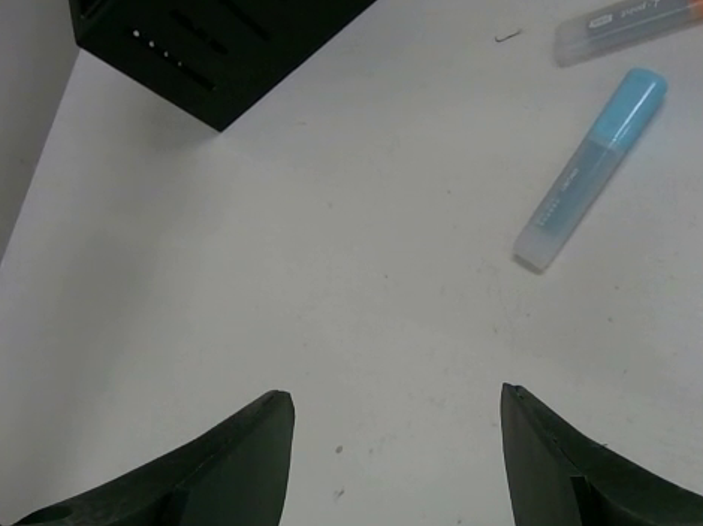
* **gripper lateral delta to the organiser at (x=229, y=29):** 0.13 metres left
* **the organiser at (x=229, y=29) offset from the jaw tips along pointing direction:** 0.36 metres
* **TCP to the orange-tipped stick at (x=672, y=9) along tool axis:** 0.25 metres
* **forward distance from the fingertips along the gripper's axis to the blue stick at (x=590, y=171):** 0.18 metres
